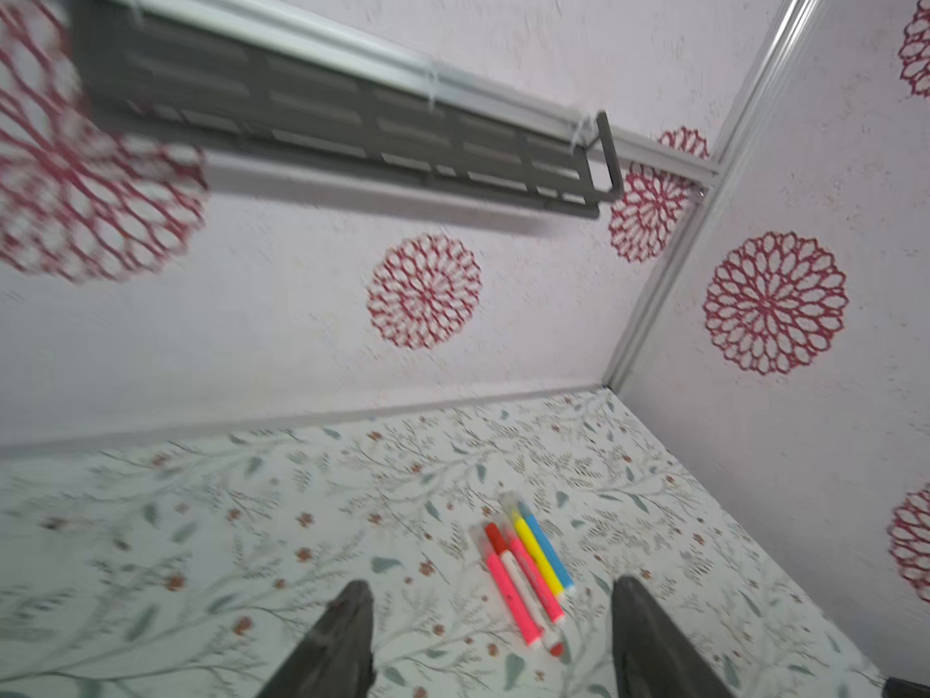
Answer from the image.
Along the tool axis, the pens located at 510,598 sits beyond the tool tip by 24 cm.
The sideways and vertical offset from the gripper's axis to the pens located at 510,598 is 2 cm right and 33 cm down.
